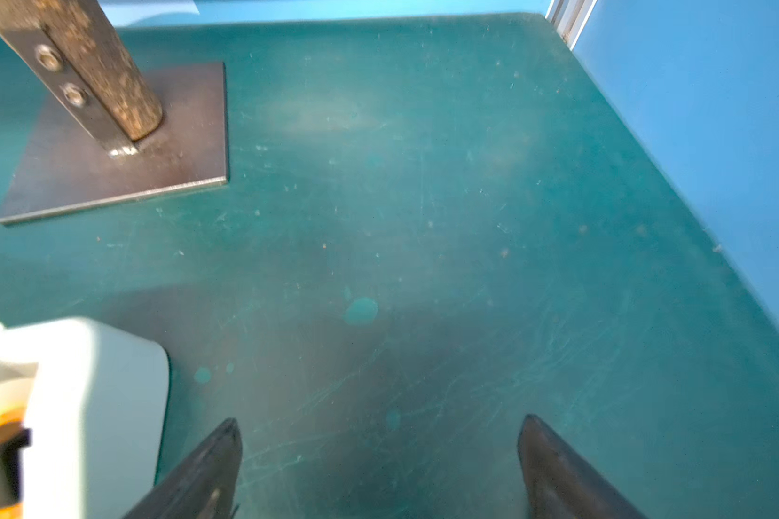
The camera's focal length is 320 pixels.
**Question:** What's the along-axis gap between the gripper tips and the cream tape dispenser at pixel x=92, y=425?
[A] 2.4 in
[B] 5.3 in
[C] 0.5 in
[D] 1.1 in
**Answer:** [C] 0.5 in

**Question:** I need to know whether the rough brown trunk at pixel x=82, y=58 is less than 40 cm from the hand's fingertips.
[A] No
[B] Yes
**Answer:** [B] Yes

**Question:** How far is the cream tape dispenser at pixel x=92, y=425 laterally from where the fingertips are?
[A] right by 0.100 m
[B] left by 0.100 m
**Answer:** [B] left by 0.100 m

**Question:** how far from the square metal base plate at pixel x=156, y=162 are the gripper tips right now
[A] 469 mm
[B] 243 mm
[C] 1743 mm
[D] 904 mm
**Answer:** [B] 243 mm

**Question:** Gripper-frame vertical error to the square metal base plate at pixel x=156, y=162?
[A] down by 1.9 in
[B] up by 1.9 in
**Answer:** [B] up by 1.9 in

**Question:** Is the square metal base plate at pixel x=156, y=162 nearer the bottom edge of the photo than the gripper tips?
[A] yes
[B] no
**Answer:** [B] no

